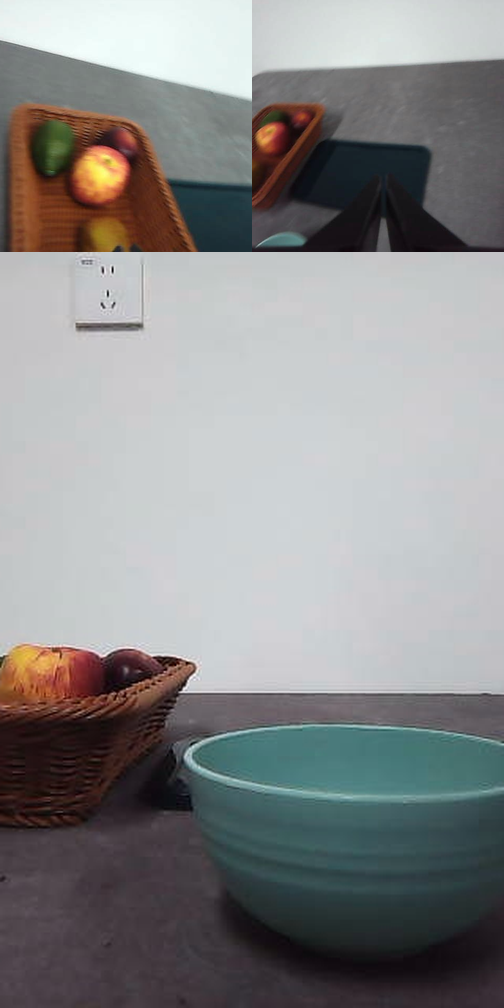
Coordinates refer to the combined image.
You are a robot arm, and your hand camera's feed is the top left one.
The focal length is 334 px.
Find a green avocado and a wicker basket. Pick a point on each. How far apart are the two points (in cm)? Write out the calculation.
Green avocado: at (52, 147), depth ≈ 41.0 cm
Wicker basket: at (26, 241), depth ≈ 30.7 cm
Gap across the image ≈ 9.4 cm
Depth gap = 41.0 - 30.7 = 10.3 cm
Total distance = √(gap across the image² + depth gap²) = √(9.4² + 10.3²) = 13.9 cm
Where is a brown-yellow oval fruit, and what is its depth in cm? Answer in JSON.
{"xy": [102, 245], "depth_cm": 34.0}
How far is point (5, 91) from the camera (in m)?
0.554
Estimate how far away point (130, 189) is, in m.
0.474
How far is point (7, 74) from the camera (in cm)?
59.2
